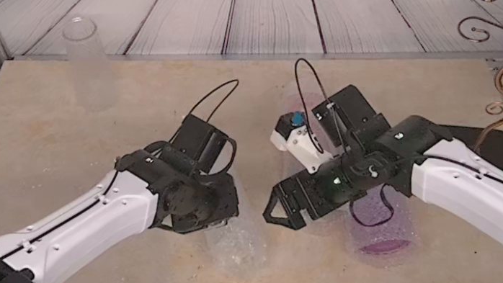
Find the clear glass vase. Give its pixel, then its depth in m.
(86, 53), 1.024 m
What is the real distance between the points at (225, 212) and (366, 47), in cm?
65.4
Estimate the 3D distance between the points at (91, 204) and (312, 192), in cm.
30.5
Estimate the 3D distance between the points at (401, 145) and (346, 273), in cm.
40.0
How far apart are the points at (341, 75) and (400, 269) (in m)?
0.457
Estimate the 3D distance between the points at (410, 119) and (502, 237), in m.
0.165
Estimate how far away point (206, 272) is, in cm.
91.3
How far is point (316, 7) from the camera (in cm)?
118.2
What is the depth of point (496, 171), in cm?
54.2
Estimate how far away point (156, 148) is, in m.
0.704
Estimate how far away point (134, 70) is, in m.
1.228
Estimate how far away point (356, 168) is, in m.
0.676
